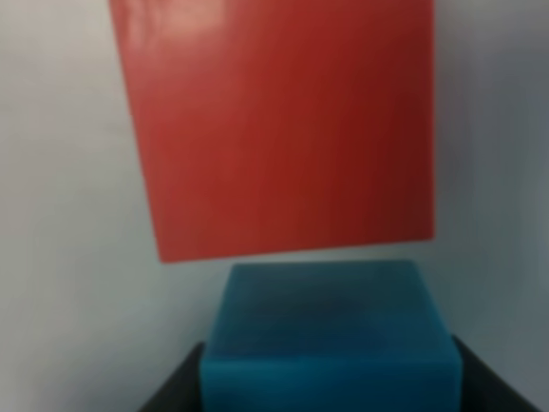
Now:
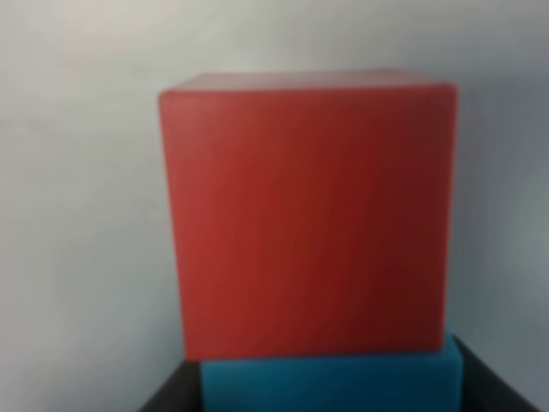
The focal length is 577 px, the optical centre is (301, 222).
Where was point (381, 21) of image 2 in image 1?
out of view
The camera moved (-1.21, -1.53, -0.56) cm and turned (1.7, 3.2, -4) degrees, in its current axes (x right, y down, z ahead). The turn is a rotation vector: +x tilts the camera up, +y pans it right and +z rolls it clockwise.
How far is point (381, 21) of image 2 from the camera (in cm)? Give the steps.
In image 1: out of view, so can't triangulate
Estimated depth ≈ 12.1 cm
